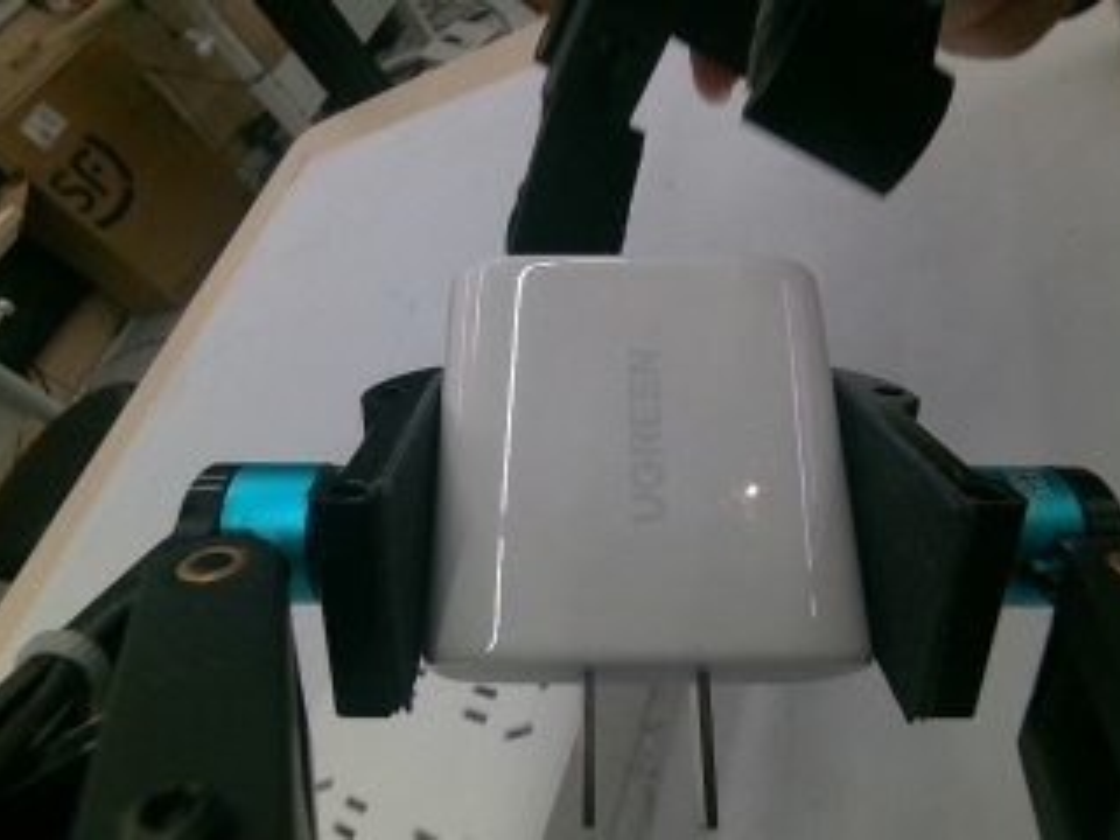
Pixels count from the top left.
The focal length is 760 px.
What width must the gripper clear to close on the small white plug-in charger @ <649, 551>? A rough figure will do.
0.04m
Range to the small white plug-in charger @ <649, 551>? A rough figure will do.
0.08m
